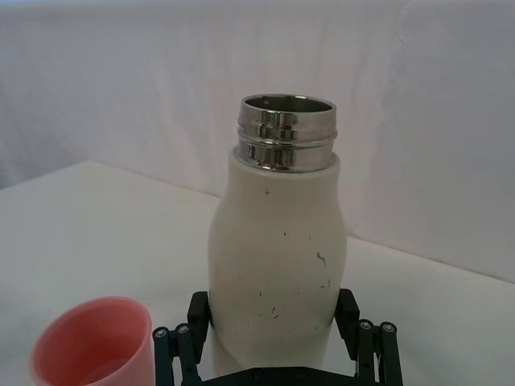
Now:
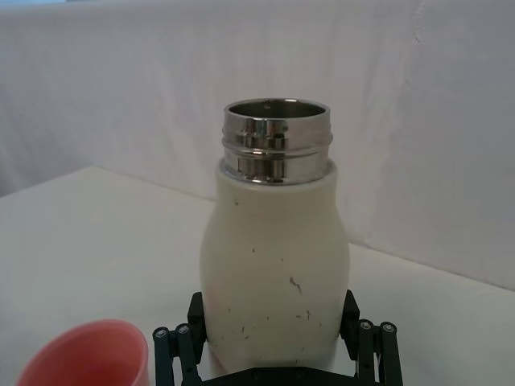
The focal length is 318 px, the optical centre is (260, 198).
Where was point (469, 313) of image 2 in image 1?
[448, 297]
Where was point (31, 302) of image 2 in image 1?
[36, 288]
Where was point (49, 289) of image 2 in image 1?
[52, 276]
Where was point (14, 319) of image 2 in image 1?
[20, 303]
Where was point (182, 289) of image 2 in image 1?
[179, 276]
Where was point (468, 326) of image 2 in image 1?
[447, 309]
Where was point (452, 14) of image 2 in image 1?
[433, 17]
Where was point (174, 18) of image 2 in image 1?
[172, 16]
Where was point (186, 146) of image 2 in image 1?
[183, 141]
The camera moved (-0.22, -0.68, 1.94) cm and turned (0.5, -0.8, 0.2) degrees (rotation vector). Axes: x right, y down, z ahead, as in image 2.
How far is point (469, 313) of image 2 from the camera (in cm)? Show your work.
In image 1: (448, 297)
Lens distortion: small
With the camera's turn undone = (448, 297) rotated by (-0.5, 0.8, -0.2) degrees = (455, 300)
Disparity in x = 455 − 469 = -14 px
Pixels from centre = 455 − 260 = 195 px
Depth = (focal length × move right − pixels from centre × move ahead) ÷ disparity = (318 × (-0.22) − 195 × 1.94) ÷ (-14) = (-69.96 − 378.3) ÷ (-14) = -448.26 ÷ (-14) = 32.0 cm
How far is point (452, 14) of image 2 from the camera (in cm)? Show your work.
In image 1: (433, 17)
Lens distortion: small
With the camera's turn undone = (433, 17) rotated by (-0.5, 0.8, -0.2) degrees = (437, 19)
Disparity in x = 437 − 452 = -15 px
Pixels from centre = 437 − 260 = 177 px
Depth = (focal length × move right − pixels from centre × move ahead) ÷ disparity = (318 × (-0.22) − 177 × 1.94) ÷ (-15) = (-69.96 − 343.38) ÷ (-15) = -413.34 ÷ (-15) = 27.6 cm
